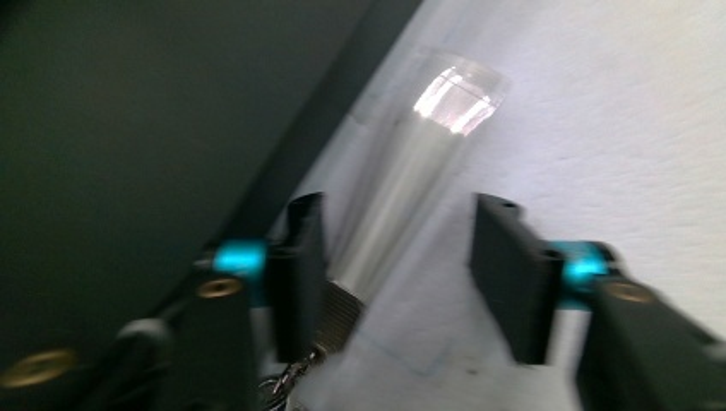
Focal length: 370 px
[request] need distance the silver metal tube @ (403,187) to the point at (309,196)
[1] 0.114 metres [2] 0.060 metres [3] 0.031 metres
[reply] 3
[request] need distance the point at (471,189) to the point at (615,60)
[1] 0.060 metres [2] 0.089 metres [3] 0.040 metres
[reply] 1
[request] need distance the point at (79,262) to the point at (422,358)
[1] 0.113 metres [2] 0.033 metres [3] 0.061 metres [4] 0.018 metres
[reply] 1
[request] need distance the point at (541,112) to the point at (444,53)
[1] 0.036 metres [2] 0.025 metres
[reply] 1
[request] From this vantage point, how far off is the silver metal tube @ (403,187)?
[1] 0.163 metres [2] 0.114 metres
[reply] 2
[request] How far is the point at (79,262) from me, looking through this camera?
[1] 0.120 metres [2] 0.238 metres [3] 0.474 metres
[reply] 1
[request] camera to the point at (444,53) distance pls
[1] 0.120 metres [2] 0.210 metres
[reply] 1
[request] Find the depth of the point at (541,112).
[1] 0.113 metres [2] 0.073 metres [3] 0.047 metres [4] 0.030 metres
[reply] 1
